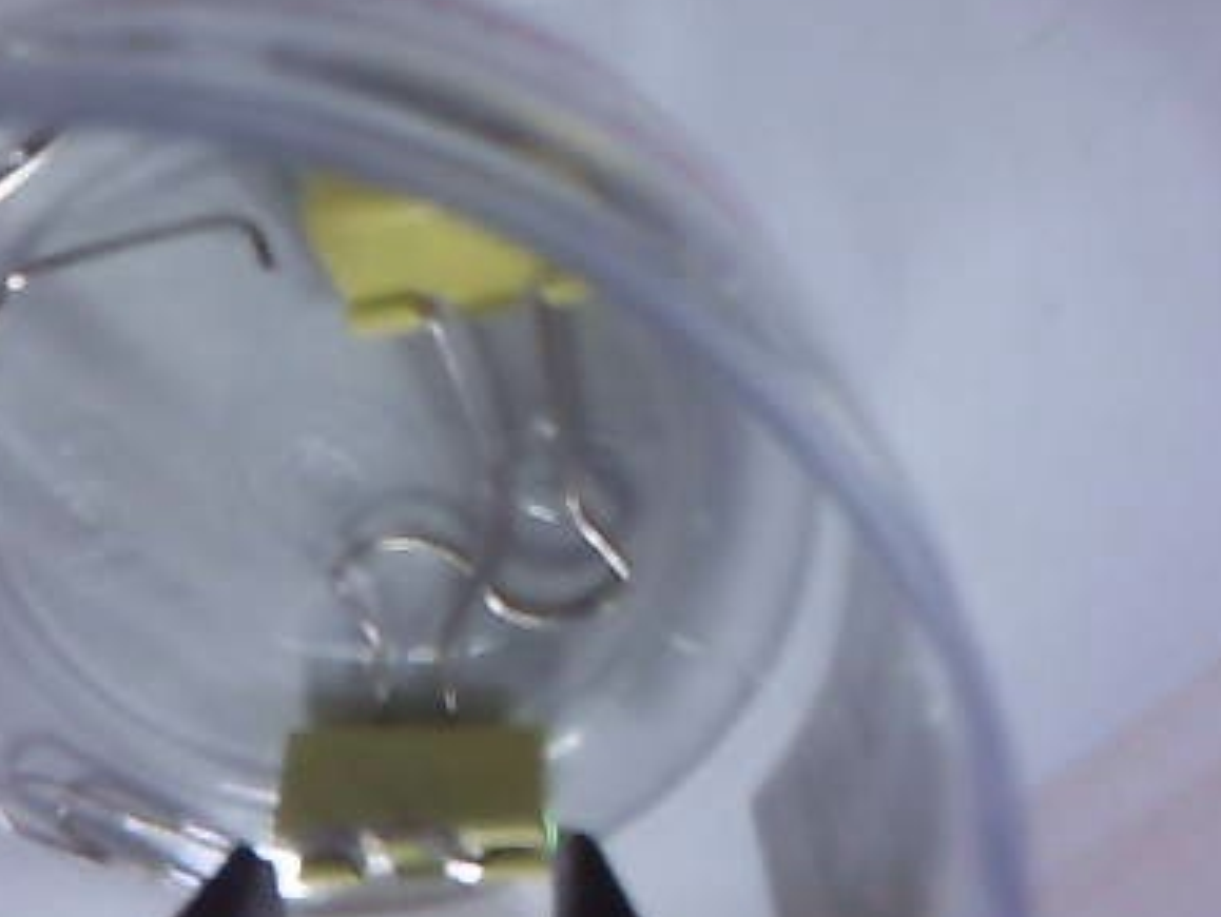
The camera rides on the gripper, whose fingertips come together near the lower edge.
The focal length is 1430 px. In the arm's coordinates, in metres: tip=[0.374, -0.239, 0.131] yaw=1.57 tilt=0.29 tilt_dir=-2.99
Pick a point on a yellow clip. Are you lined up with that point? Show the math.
Yellow clip: pixel (415, 801)
Going straight down, the gripper lands at: (492, 581)
Offset right in the image ≈ -0.007 m
Offset up in the image ≈ -0.021 m
Image right, in the arm's axes = (cos(yaw), sin(yaw)) = (cos(1.57), sin(1.57)) = (0.001, 1.000)
Image up, in the arm's axes = (-sin(yaw), cos(yaw)) = (-1.000, 0.001)
Move = offset right × image right + offset up × image up = -0.007 × (0.001, 1.000) + (-0.021) × (-1.000, 0.001) = (0.021, -0.007) m
Target = tip + move = (0.374, -0.239) + (0.021, -0.007) = (0.395, -0.246) m
Length of the move = √(0.021² + (-0.007)²) = 0.022 m
Lined up (within 0.02 m)? 0.022 ≥ 0.02, so no
